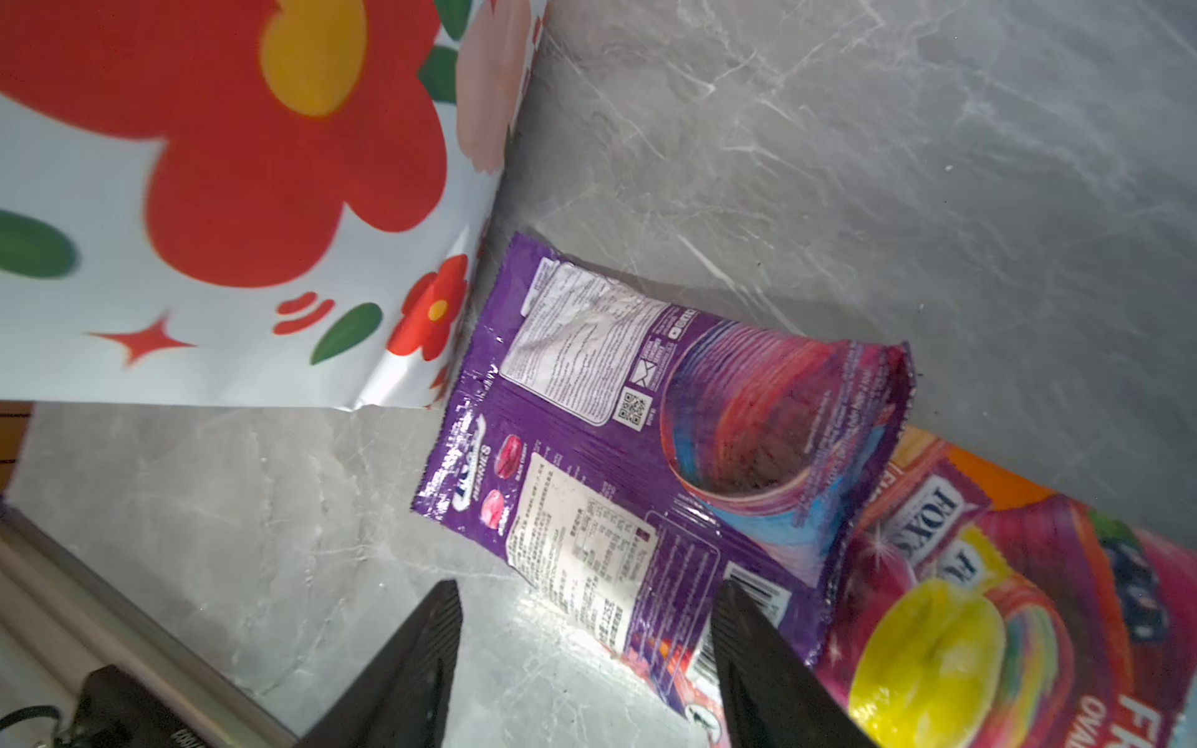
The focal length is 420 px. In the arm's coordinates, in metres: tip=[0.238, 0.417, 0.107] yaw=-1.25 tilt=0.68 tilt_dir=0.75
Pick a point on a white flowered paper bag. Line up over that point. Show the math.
White flowered paper bag: pixel (194, 194)
Where the gripper would land: (625, 543)
Gap right in the image ≈ -0.071 m
Gap up in the image ≈ 0.082 m
Image right, in the arm's axes = (cos(yaw), sin(yaw)) = (cos(-1.25), sin(-1.25)) = (0.315, -0.949)
Image up, in the arm's axes = (-sin(yaw), cos(yaw)) = (0.949, 0.315)
Move = gap right × image right + gap up × image up = -0.071 × (0.315, -0.949) + 0.082 × (0.949, 0.315) = (0.055, 0.093) m
Goal = tip + move = (0.238, 0.417) + (0.055, 0.093) = (0.293, 0.510) m
Length of the move = √(0.055² + 0.093²) = 0.108 m
Lined up before the move (within 0.02 m)? 0.108 ≥ 0.02, so no
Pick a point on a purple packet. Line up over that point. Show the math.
Purple packet: pixel (622, 415)
Where the gripper would land: (625, 543)
Gap right in the image ≈ -0.001 m
Gap up in the image ≈ 0.040 m
Image right, in the arm's axes = (cos(yaw), sin(yaw)) = (cos(-1.25), sin(-1.25)) = (0.315, -0.949)
Image up, in the arm's axes = (-sin(yaw), cos(yaw)) = (0.949, 0.315)
Move = gap right × image right + gap up × image up = -0.001 × (0.315, -0.949) + 0.040 × (0.949, 0.315) = (0.038, 0.014) m
Goal = tip + move = (0.238, 0.417) + (0.038, 0.014) = (0.276, 0.431) m
Length of the move = √(0.038² + 0.014²) = 0.040 m
Lined up before the move (within 0.02 m)? 0.040 ≥ 0.02, so no
